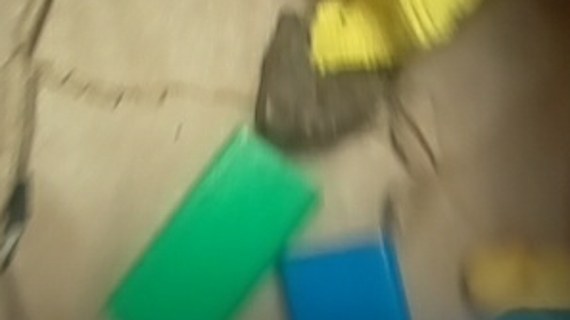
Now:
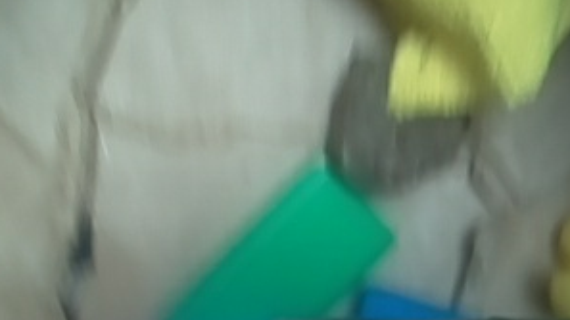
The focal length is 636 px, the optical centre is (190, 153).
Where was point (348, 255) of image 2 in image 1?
[275, 208]
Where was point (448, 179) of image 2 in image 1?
[370, 143]
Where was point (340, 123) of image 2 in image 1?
[268, 78]
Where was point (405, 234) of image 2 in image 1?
[329, 194]
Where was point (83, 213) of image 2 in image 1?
[21, 171]
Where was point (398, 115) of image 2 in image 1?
[321, 67]
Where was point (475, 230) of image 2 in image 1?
[393, 195]
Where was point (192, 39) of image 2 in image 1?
[132, 0]
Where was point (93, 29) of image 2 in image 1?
out of view
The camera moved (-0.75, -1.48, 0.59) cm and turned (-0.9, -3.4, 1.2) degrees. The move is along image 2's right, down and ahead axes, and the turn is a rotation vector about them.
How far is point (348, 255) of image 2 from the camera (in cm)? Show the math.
In image 1: (275, 208)
Lens distortion: small
Without the rotation = (275, 208) rotated by (0.9, 3.4, -1.2) degrees = (315, 196)
Shift in y = 196 - 255 = -59 px
Pixels from centre = 196 - 153 = 43 px
Depth = (focal length * move down - pixels from centre * move ahead) / shift = (636 * (-1.48) - 43 * 0.59) / (-59) = (-941.28 - 25.37) / (-59) = -966.65 / (-59) = 16.4 cm
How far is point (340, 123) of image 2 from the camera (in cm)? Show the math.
In image 1: (268, 78)
Lens distortion: small
Without the rotation = (268, 78) rotated by (0.9, 3.4, -1.2) degrees = (305, 65)
Shift in y = 65 - 123 = -58 px
Pixels from centre = 65 - 153 = -88 px
Depth = (focal length * move down - pixels from centre * move ahead) / shift = (636 * (-1.48) - (-88) * 0.59) / (-58) = (-941.28 - (-51.92)) / (-58) = -889.36 / (-58) = 15.3 cm
